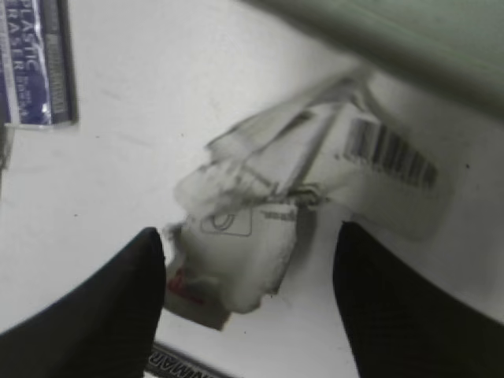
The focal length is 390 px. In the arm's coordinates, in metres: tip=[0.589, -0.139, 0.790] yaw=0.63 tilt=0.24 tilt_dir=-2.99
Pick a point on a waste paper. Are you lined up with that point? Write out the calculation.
Waste paper: pixel (252, 213)
Going straight down, the gripper lands at: (254, 243)
Offset right in the picture: about -0.001 m
Offset up in the picture: about 0.011 m
Picture right, in the arm's axes = (cos(yaw), sin(yaw)) = (cos(0.63), sin(0.63)) = (0.808, 0.589)
Picture up, in the arm's axes = (-sin(yaw), cos(yaw)) = (-0.589, 0.808)
Move = offset right * picture right + offset up * picture up = -0.001 * (0.808, 0.589) + 0.011 * (-0.589, 0.808) = (-0.007, 0.008) m
New position = tip + move = (0.589, -0.139) + (-0.007, 0.008) = (0.582, -0.131) m
Distance to move = sqrt((-0.007)^2 + 0.008^2) = 0.011 m
Lined up (within 0.02 m)? 0.011 < 0.02, so yes
